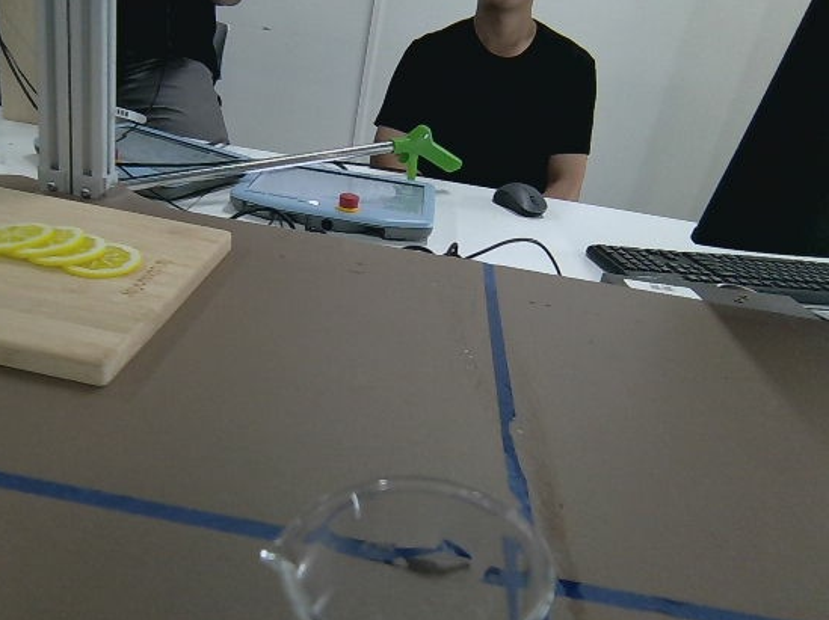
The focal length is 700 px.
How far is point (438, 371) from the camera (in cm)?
47.7
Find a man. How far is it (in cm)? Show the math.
Pixel: (502, 88)
Edge pixels: (407, 49), (595, 80)
Size in pixels = √((595 − 407)² + (80 − 49)²) = 191 px
Actual size ≈ 42.9 cm
Distance from the camera = focal length × actual size / size in pixels = 700 × 42.9 / 191 = 157.2 cm
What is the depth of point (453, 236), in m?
1.052
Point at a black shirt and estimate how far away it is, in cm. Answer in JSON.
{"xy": [162, 23], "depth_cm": 156.2}
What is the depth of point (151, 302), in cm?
47.1
